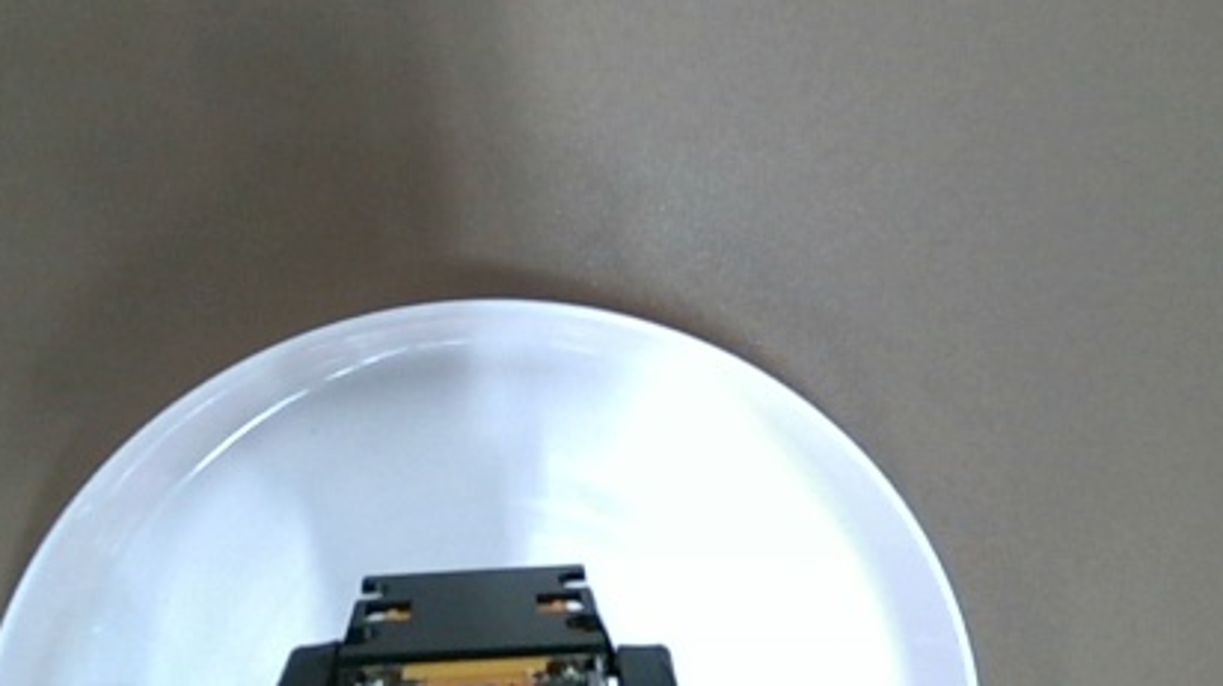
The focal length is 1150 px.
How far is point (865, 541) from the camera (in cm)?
21.6
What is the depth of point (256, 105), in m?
0.207
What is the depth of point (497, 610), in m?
0.155
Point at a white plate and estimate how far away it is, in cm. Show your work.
Location: (446, 432)
Opposite edges: (37, 555), (942, 571)
Size in the image = √((942 - 37)² + (571 - 555)²) = 905 px
Physical size ≈ 16.3 cm
Depth = focal length · physical size / size in the image = 1150 · 16.3 / 905 = 20.7 cm
